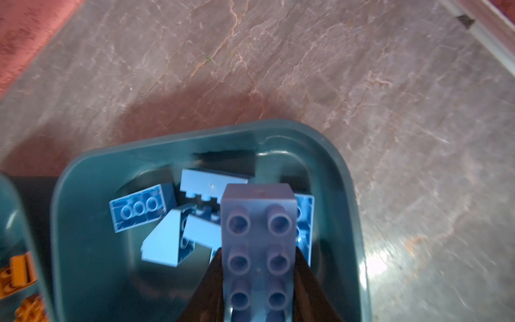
The light blue brick at 140,208 is approximately 0.033 metres in width.
Along the camera's viewing axis, the dark teal container at 108,286 is 0.182 metres out.
From the viewpoint of this photo, the light blue brick at 140,208 is 0.190 metres away.
Between the dark teal container at 108,286 and the light blue brick at 140,208, the distance is 0.078 metres.
Measured end to end, the light blue brick at 140,208 is approximately 0.070 metres.
